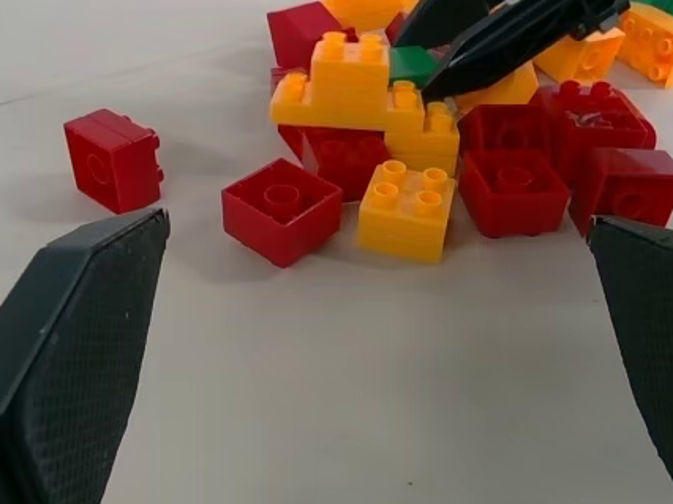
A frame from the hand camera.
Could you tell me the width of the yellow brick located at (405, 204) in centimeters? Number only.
3.2
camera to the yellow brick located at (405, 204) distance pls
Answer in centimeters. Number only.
23.2
